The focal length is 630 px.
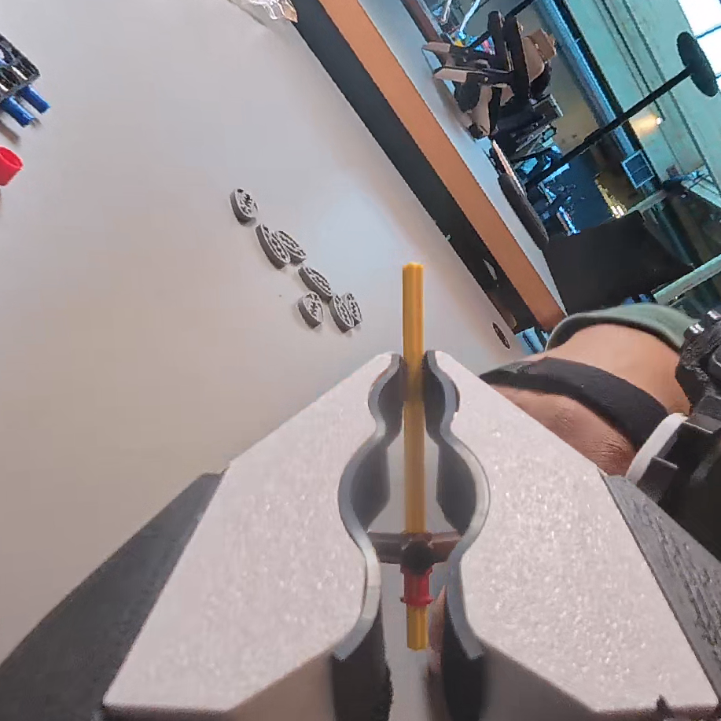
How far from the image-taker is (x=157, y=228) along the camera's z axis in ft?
0.84

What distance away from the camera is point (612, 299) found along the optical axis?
1.19 meters

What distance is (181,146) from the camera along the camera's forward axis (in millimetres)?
316

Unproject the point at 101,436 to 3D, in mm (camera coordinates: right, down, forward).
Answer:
(-67, 22, 174)

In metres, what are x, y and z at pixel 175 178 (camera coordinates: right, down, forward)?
(-0.078, -0.076, 0.293)

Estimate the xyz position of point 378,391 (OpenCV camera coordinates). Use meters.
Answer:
(0.004, 0.007, 0.117)

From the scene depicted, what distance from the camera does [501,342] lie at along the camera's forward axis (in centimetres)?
69.5

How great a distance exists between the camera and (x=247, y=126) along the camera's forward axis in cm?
40.4

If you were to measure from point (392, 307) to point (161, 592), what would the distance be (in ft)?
1.23

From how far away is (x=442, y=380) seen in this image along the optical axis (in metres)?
0.12

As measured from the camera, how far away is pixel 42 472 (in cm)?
15.5

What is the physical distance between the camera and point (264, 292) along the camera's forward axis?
299 millimetres

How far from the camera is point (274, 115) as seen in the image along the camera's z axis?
466 millimetres
